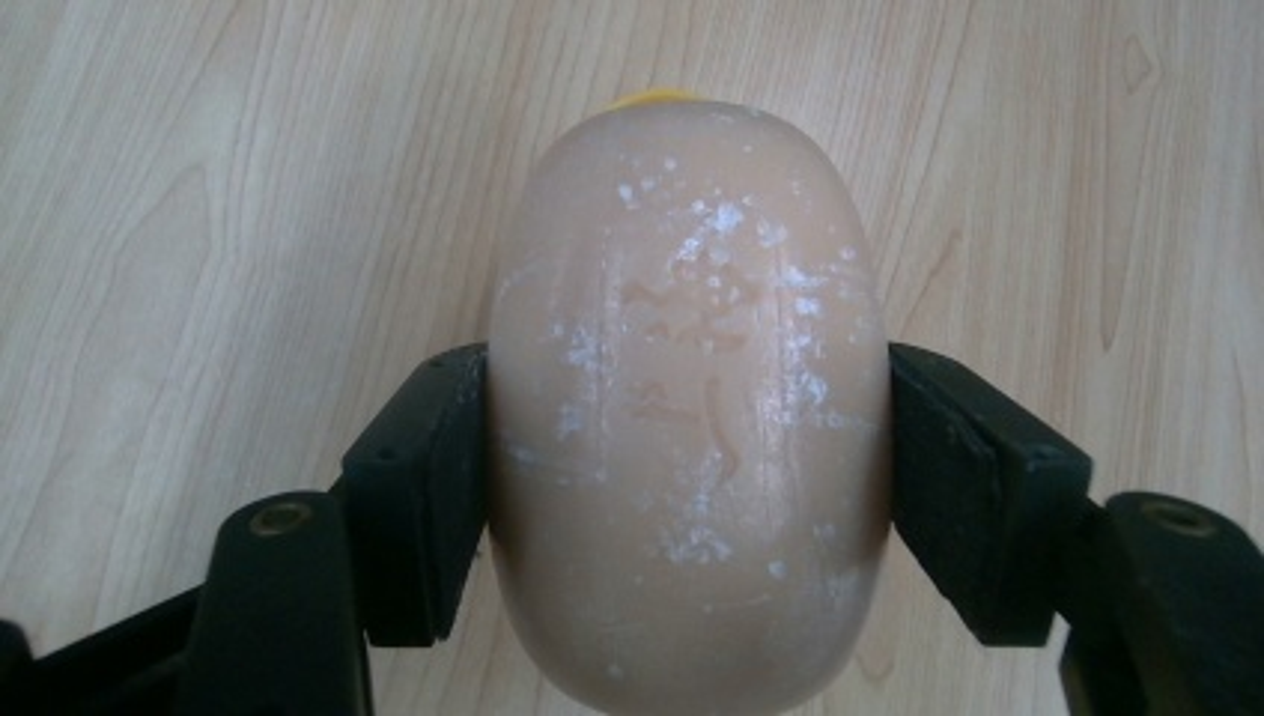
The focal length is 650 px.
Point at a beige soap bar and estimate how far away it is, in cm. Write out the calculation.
Location: (690, 386)
Opposite edges: (490, 408), (886, 408)
Span in pixels = 886 − 490 = 396 px
Real span ≈ 4.8 cm
Distance = focal length × real span / span in pixels = 650 × 4.8 / 396 = 7.9 cm
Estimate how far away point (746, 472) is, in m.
0.07
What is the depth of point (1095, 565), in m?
0.07
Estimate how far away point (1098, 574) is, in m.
0.06
